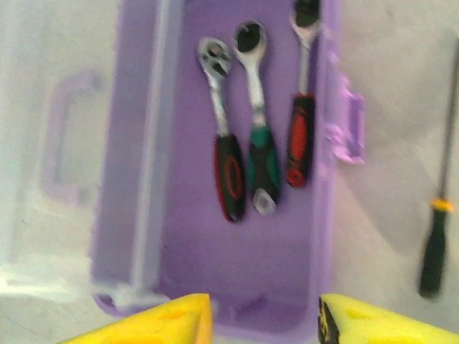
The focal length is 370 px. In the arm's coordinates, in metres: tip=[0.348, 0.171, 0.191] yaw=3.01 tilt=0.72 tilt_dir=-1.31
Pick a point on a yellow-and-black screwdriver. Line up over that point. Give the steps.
Yellow-and-black screwdriver: pixel (430, 284)
Where the gripper would land: (346, 269)
Gap right in the picture ≈ 0.051 m
Gap up in the picture ≈ -0.007 m
Picture right, in the arm's axes = (cos(yaw), sin(yaw)) = (cos(3.01), sin(3.01)) = (-0.991, 0.131)
Picture up, in the arm's axes = (-sin(yaw), cos(yaw)) = (-0.131, -0.991)
Move = gap right × picture right + gap up × picture up = 0.051 × (-0.991, 0.131) + (-0.007) × (-0.131, -0.991) = (-0.050, 0.014) m
Goal = tip + move = (0.348, 0.171) + (-0.050, 0.014) = (0.298, 0.185) m
Length of the move = √((-0.050)² + 0.014²) = 0.052 m
Lined up before moving (within 0.02 m)? 0.052 ≥ 0.02, so no
